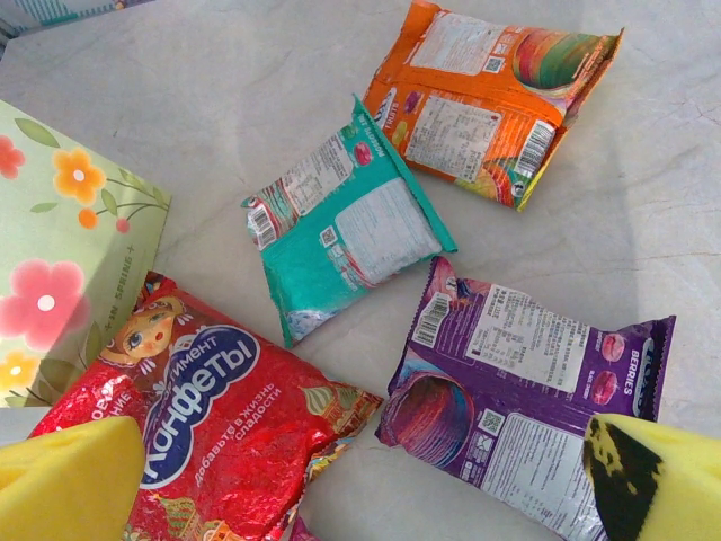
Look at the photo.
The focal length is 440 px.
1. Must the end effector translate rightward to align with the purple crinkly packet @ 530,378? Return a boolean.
true
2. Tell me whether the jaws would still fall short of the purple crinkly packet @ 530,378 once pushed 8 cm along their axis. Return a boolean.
true
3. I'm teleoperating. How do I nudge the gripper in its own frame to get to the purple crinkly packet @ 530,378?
right by 9.4 cm, down by 8.7 cm and forward by 12.5 cm
